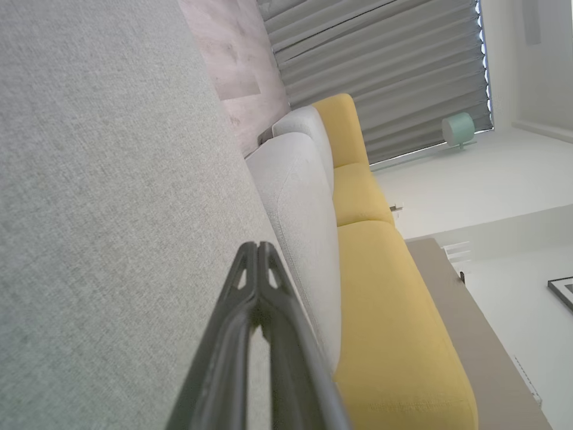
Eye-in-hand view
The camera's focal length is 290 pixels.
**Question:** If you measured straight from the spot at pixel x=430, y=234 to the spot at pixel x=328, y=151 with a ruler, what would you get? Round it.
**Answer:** Close to 0.9 meters.

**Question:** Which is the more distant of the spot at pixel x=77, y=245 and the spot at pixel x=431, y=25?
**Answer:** The spot at pixel x=431, y=25 is the farther one.

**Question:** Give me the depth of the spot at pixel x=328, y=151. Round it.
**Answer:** The depth is 2.3 meters.

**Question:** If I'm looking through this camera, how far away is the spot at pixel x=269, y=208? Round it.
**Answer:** It's 0.6 meters away.

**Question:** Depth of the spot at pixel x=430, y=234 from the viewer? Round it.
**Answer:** About 2.0 meters.

